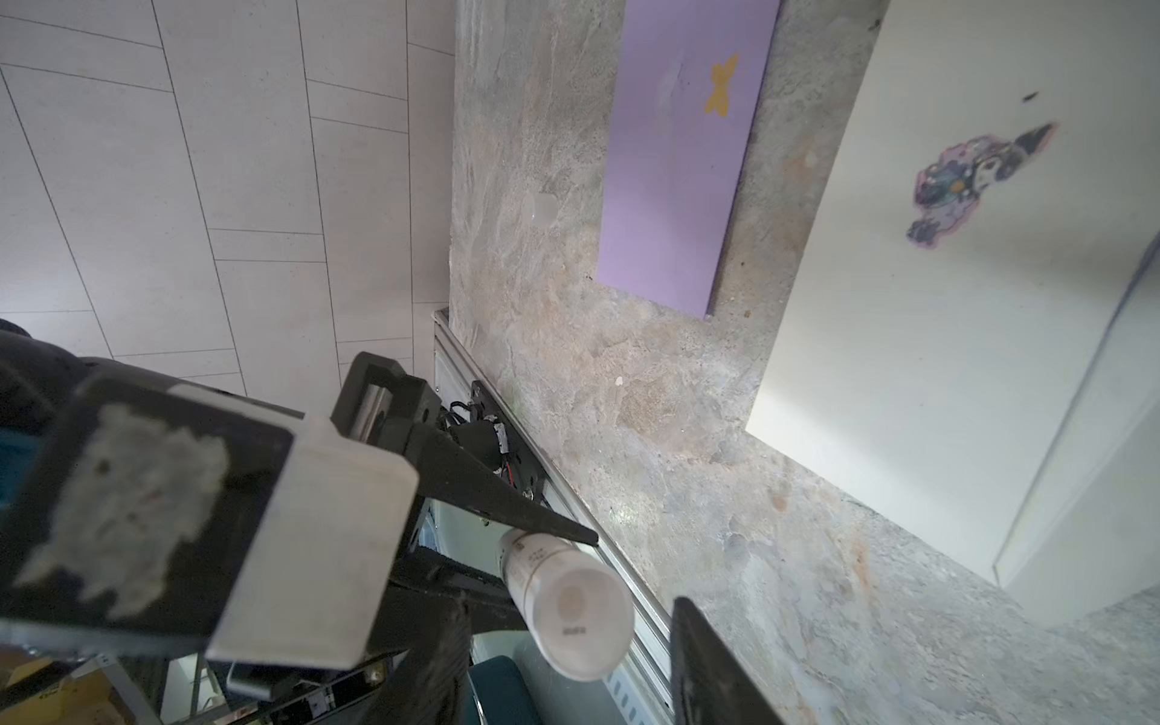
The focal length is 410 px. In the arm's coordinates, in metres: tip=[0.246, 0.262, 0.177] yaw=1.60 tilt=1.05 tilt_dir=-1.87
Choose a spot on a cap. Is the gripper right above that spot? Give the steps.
Cap: at (580, 618)
Going straight down, the gripper lands at: (575, 614)
Offset right in the image ≈ -0.001 m
Offset up in the image ≈ -0.002 m
Image right, in the arm's axes = (cos(yaw), sin(yaw)) = (cos(1.60), sin(1.60)) = (-0.029, 1.000)
Image up, in the arm's axes = (-sin(yaw), cos(yaw)) = (-1.000, -0.029)
Move = offset right × image right + offset up × image up = -0.001 × (-0.029, 1.000) + (-0.002) × (-1.000, -0.029) = (0.002, -0.001) m
Target = tip + move = (0.246, 0.262) + (0.002, -0.001) = (0.248, 0.261) m
Distance to move = √(0.002² + (-0.001)²) = 0.002 m
Lined up (within 0.02 m)? 0.002 < 0.02, so yes
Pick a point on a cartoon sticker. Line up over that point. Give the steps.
Cartoon sticker: at (967, 182)
Going straight down, the gripper lands at: (575, 614)
Offset right in the image ≈ 0.017 m
Offset up in the image ≈ 0.109 m
Image right, in the arm's axes = (cos(yaw), sin(yaw)) = (cos(1.60), sin(1.60)) = (-0.029, 1.000)
Image up, in the arm's axes = (-sin(yaw), cos(yaw)) = (-1.000, -0.029)
Move = offset right × image right + offset up × image up = 0.017 × (-0.029, 1.000) + 0.109 × (-1.000, -0.029) = (-0.109, 0.014) m
Target = tip + move = (0.246, 0.262) + (-0.109, 0.014) = (0.137, 0.276) m
Distance to move = √((-0.109)² + 0.014²) = 0.110 m
Lined up to begin with (within 0.02 m)? 0.110 ≥ 0.02, so no
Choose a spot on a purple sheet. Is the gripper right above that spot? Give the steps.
Purple sheet: at (684, 157)
Going straight down, the gripper lands at: (575, 614)
Offset right in the image ≈ -0.107 m, ignoring height (the point only appears right of the landing spot because of the viewpoint)
Offset up in the image ≈ 0.149 m
Image right, in the arm's axes = (cos(yaw), sin(yaw)) = (cos(1.60), sin(1.60)) = (-0.029, 1.000)
Image up, in the arm's axes = (-sin(yaw), cos(yaw)) = (-1.000, -0.029)
Move = offset right × image right + offset up × image up = -0.107 × (-0.029, 1.000) + 0.149 × (-1.000, -0.029) = (-0.146, -0.111) m
Target = tip + move = (0.246, 0.262) + (-0.146, -0.111) = (0.100, 0.151) m
Distance to move = √((-0.146)² + (-0.111)²) = 0.183 m
Lined up (within 0.02 m)? 0.183 ≥ 0.02, so no
